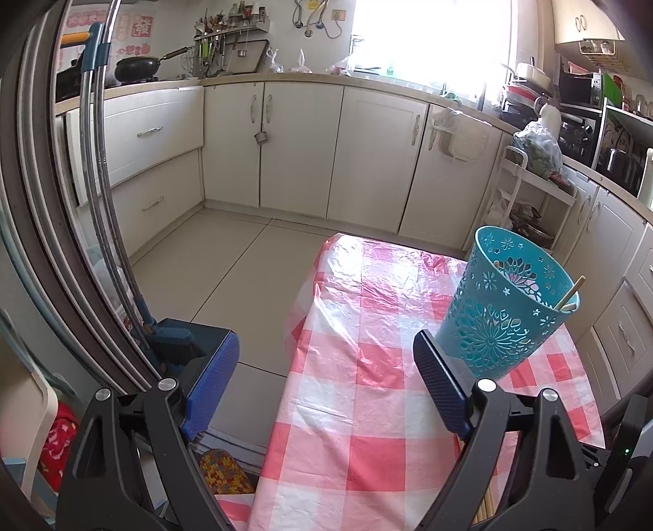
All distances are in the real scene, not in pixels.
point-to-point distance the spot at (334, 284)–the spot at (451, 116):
34.7 inches.
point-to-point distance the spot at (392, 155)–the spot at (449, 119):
12.2 inches.
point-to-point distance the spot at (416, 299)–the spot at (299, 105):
39.4 inches.
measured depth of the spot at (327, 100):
36.2 inches.
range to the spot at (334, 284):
13.9 inches.
